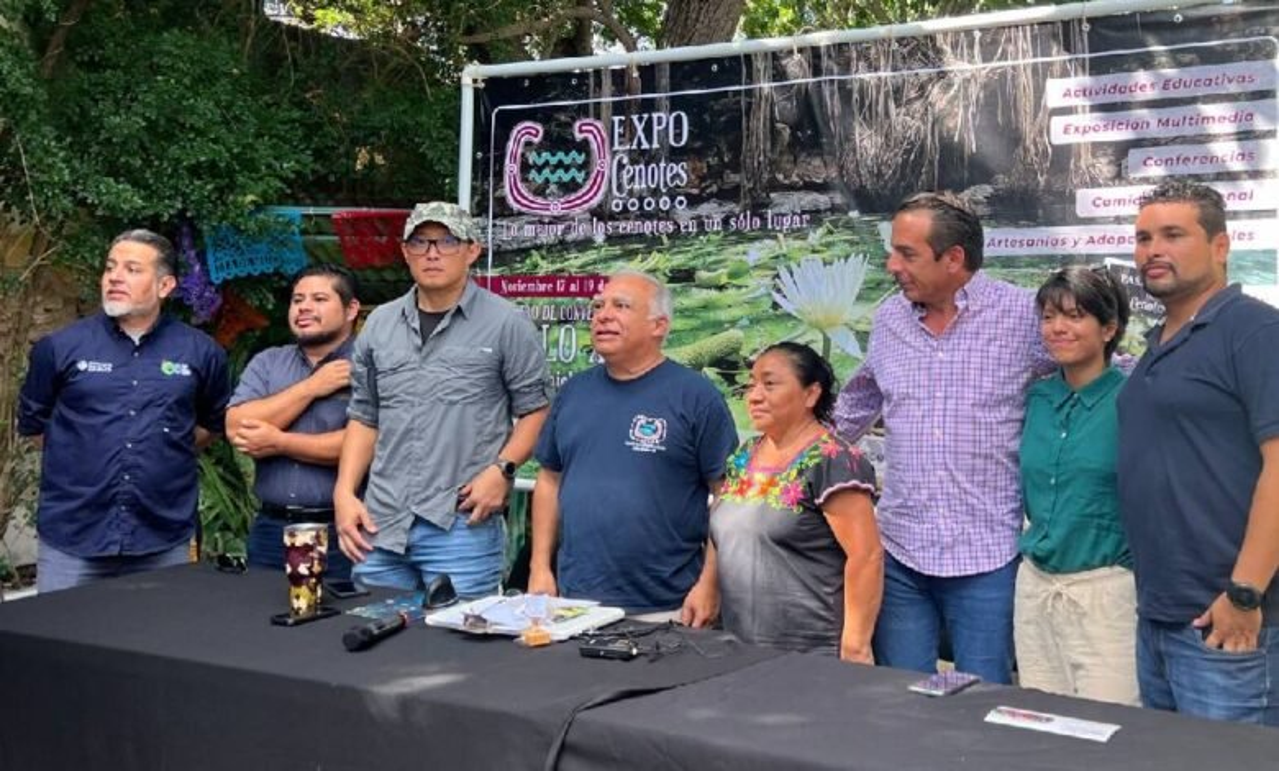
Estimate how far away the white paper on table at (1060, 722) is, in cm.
206.8
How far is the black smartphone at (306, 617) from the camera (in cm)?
285.4
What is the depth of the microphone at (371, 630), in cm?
263.0
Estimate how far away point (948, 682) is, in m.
2.283
